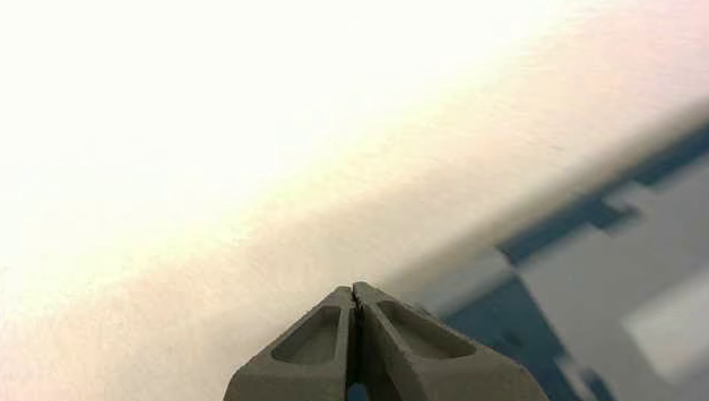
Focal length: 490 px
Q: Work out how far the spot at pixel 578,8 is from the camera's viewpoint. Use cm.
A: 31
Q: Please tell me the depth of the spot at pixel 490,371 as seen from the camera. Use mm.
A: 84
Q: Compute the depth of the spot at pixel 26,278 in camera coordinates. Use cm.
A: 27
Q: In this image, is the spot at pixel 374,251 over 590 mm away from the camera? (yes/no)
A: no
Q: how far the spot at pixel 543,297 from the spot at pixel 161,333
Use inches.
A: 8
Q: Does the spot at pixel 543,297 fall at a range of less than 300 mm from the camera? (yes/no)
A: yes
